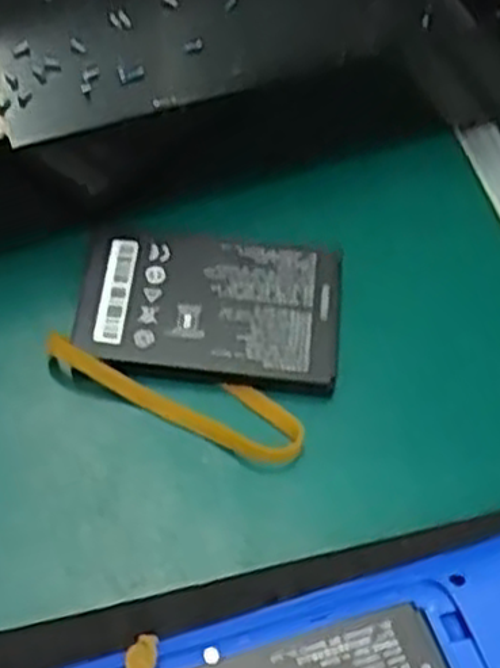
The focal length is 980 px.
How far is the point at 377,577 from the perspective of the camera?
276 mm

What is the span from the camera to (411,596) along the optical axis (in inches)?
10.60

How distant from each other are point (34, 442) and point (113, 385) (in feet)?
0.11

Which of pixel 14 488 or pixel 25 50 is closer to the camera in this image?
pixel 14 488

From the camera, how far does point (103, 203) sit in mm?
372

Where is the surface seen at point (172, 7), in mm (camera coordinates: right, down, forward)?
(-34, -139, 431)

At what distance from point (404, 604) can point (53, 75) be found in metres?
0.25

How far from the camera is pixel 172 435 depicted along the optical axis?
1.061 ft

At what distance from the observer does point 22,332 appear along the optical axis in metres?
0.34

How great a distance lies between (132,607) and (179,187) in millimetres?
163

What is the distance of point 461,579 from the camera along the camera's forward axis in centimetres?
27.1

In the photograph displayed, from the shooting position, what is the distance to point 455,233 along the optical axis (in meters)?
0.38

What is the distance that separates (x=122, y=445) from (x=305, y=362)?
0.07 m

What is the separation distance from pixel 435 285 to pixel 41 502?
16.4 centimetres

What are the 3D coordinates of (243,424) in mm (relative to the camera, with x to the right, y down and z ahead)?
(-2, 30, 326)

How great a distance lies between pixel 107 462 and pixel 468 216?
17.0cm

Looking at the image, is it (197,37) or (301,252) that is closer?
(301,252)

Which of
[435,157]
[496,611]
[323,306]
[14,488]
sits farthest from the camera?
[435,157]

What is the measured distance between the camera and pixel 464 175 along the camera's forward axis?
1.306 feet

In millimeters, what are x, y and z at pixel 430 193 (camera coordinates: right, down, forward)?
(68, -53, 392)

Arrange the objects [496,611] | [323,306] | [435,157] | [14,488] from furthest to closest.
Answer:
1. [435,157]
2. [323,306]
3. [14,488]
4. [496,611]

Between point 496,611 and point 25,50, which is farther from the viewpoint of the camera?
point 25,50

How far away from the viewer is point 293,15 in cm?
43.9
